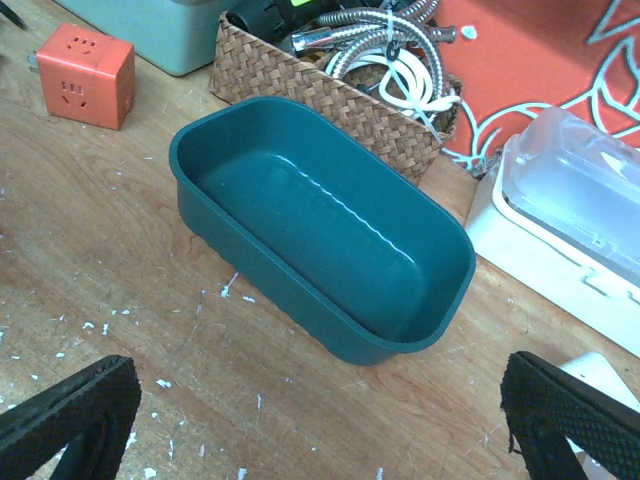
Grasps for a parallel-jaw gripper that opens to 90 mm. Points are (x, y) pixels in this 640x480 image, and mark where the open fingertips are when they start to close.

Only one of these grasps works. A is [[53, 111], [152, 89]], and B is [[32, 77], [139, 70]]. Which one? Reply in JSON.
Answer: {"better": "B", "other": "slips"}

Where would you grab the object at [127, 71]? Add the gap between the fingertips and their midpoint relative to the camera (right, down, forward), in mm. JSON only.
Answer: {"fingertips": [[30, 76], [145, 83]], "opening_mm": 90, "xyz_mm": [-202, -141, 344]}

